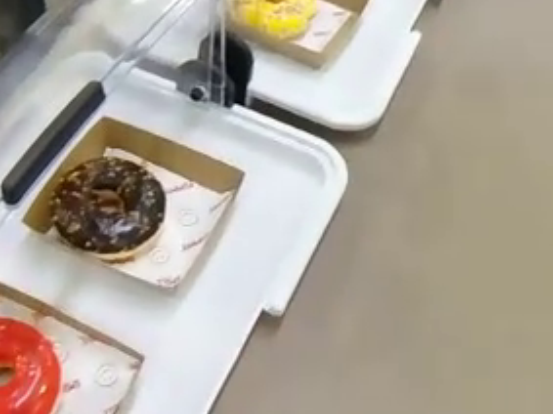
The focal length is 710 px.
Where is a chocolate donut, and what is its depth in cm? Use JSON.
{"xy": [112, 207], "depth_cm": 54.7}
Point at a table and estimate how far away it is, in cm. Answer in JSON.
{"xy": [454, 276], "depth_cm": 61.4}
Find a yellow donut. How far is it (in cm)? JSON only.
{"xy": [272, 4], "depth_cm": 71.2}
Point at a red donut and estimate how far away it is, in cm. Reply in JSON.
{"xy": [0, 377], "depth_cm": 46.1}
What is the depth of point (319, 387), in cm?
53.6
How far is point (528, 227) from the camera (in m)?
0.660
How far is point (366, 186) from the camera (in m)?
0.647
